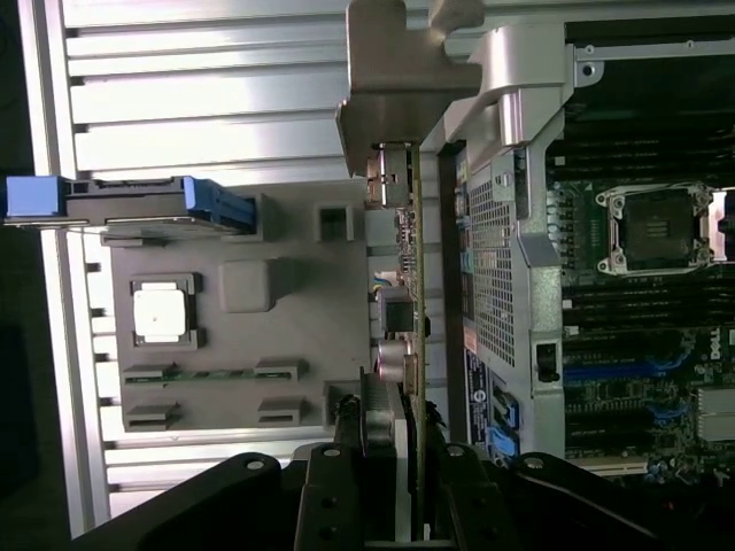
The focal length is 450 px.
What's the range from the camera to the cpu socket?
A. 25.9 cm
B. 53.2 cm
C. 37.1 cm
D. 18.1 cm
C
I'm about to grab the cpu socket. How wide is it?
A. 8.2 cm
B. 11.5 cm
A
